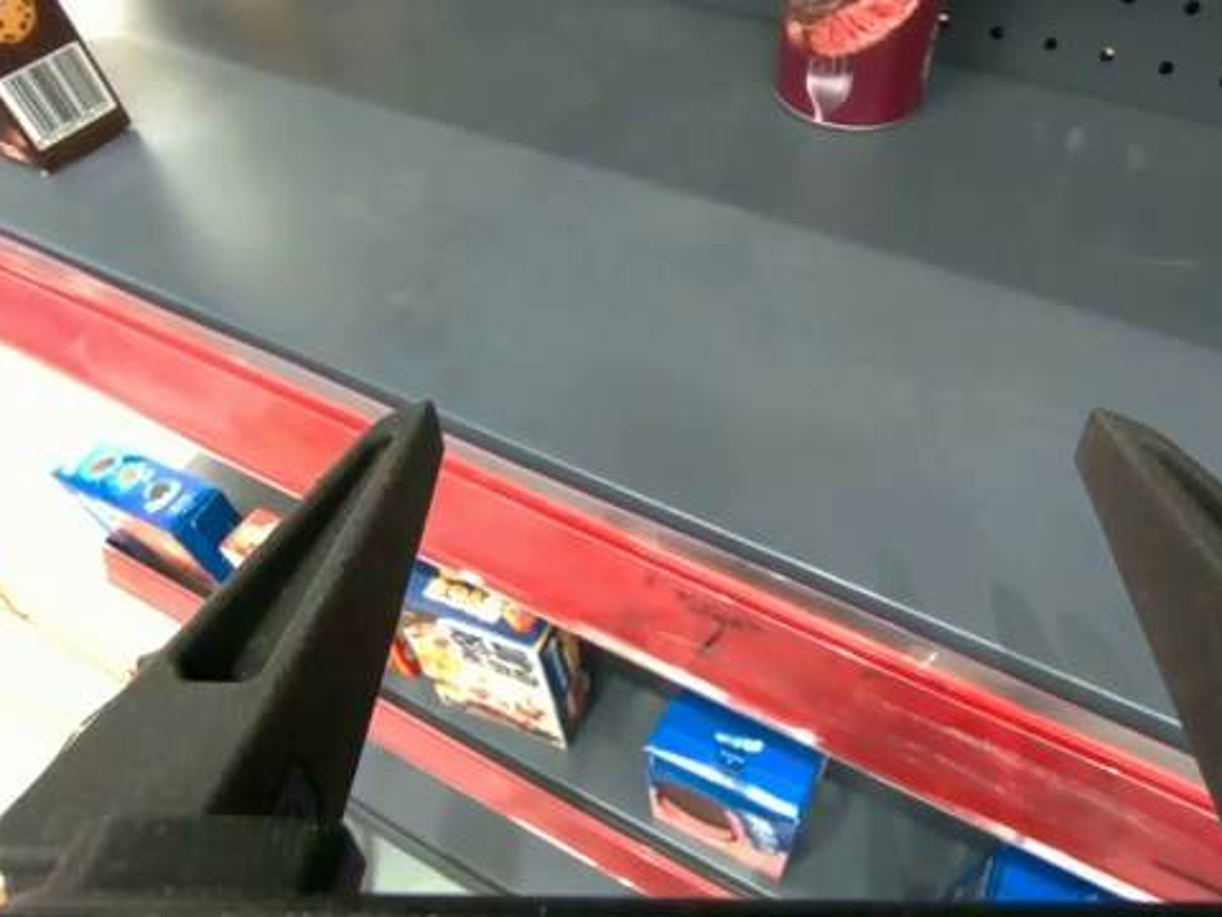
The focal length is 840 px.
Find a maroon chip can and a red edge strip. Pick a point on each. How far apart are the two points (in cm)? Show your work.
Maroon chip can: pixel (859, 42), depth: about 34.7 cm
Red edge strip: pixel (905, 722), depth: about 21.4 cm
Gap in the image plane: about 24.2 cm
Depth gap = 34.7 - 21.4 = 13.3 cm
Total distance = sqrt(gap in the image plane^2 + depth gap^2) = sqrt(24.2^2 + 13.3^2) = 27.6 cm
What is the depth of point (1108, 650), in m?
0.215
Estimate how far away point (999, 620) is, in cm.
22.1
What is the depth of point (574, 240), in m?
0.315
